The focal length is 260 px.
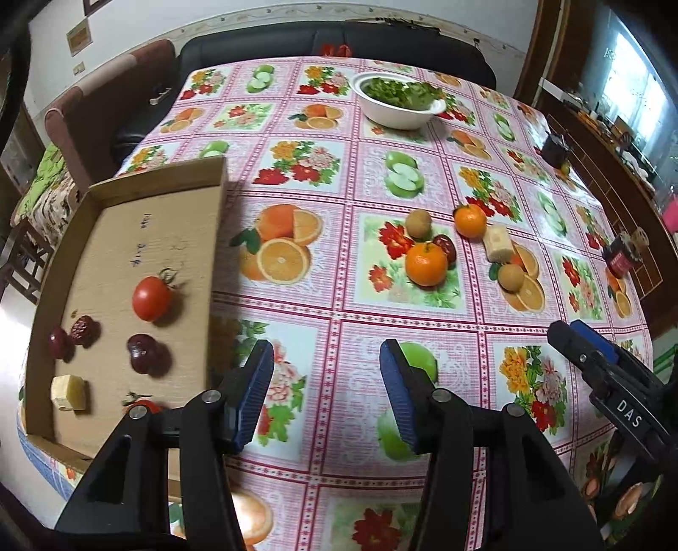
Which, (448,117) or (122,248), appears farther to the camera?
(448,117)

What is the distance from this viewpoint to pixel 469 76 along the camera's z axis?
96.8 cm

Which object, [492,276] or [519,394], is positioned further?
[492,276]

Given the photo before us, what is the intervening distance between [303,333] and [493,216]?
250 mm

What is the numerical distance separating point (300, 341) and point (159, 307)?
0.362 feet

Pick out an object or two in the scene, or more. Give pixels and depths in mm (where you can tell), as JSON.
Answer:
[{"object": "black sofa", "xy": [282, 41]}, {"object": "pale yellow chunk", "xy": [68, 392]}, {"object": "tomato", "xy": [151, 298], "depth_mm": 162}, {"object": "cardboard tray", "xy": [127, 237], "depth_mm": 219}, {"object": "dark red fruit", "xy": [446, 247], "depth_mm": 210}]

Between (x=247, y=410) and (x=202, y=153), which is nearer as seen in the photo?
(x=247, y=410)

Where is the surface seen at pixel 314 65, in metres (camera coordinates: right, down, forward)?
(-0.022, -0.409, 0.380)

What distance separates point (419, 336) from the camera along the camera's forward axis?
0.187m

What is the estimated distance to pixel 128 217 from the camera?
9.23 inches

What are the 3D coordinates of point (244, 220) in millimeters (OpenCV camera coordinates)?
(-79, -56, 241)

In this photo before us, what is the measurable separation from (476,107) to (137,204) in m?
0.607

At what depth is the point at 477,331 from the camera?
18.8 centimetres

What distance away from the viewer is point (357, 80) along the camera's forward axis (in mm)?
321

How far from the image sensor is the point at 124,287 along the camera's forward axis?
19.0 cm

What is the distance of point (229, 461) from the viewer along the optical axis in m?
0.135

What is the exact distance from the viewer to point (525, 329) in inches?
7.34

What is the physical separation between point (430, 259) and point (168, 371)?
0.215m
